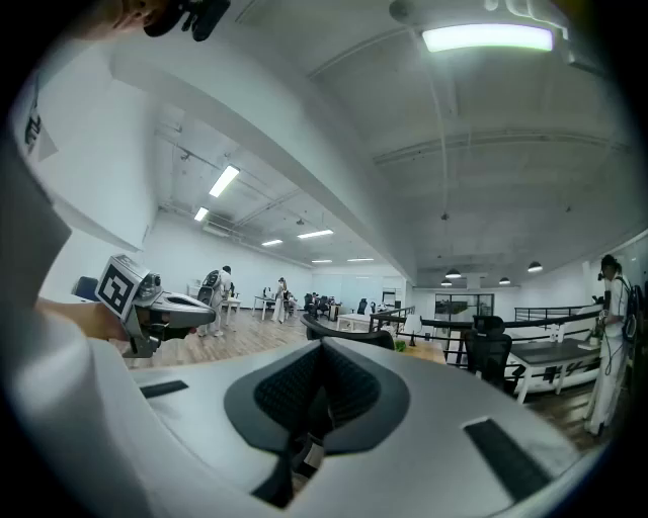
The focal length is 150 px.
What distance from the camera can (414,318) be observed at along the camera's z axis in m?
1.55

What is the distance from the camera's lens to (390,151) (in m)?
1.91

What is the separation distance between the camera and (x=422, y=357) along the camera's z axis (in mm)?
1091

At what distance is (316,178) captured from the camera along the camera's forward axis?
45.03 inches
